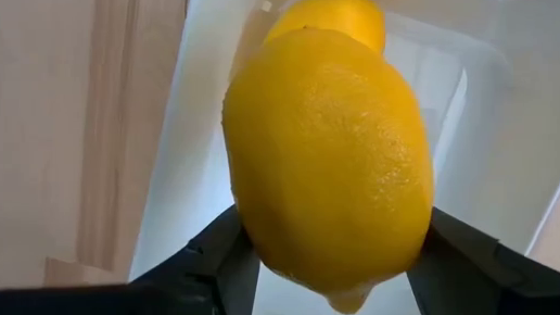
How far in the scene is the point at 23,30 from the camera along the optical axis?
0.662 ft

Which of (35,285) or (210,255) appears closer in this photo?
(210,255)

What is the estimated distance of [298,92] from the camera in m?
0.072

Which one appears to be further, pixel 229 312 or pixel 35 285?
pixel 35 285

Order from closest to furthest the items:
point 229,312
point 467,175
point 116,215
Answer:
point 229,312, point 467,175, point 116,215

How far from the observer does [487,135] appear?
172 millimetres

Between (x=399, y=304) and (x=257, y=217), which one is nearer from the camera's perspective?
(x=257, y=217)

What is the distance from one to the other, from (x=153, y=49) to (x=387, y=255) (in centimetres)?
16.9

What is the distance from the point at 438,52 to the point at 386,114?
12.0cm

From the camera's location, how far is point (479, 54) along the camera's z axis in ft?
0.544

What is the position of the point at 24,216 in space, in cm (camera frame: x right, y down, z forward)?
(-15.9, 3.7, 22.5)

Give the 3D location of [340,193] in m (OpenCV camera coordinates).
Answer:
(0.012, 0.007, 0.070)

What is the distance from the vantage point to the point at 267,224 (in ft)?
0.247

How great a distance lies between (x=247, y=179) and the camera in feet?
0.250

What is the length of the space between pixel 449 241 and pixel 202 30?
12.5 cm

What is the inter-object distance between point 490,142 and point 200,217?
0.158m

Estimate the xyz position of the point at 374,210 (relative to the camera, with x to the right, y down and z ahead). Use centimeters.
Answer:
(1.9, 1.0, 6.9)

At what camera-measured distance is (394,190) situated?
69 millimetres

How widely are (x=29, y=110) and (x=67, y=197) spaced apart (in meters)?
0.055

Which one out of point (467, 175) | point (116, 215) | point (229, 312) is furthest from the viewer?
point (116, 215)

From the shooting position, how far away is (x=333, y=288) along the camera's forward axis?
0.075m

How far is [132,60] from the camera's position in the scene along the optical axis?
195mm
